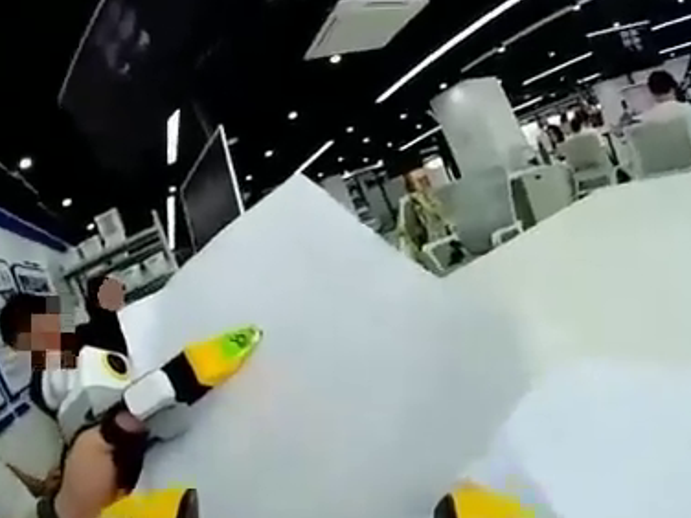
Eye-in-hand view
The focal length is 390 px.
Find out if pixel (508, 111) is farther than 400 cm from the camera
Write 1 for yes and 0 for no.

1

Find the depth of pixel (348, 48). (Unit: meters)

3.390 m

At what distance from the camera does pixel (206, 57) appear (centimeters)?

60.9 cm

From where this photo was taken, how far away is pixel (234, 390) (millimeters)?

240 mm

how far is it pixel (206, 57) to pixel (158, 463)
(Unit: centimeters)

65.9 cm

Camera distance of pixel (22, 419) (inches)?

65.0 in

